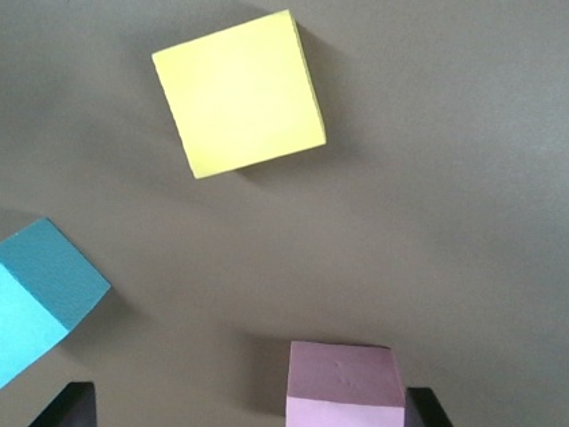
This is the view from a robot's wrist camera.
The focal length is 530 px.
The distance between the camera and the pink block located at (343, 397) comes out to 0.281 meters.
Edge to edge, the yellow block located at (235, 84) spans 0.064 meters.
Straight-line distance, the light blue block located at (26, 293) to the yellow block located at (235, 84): 0.155 meters.
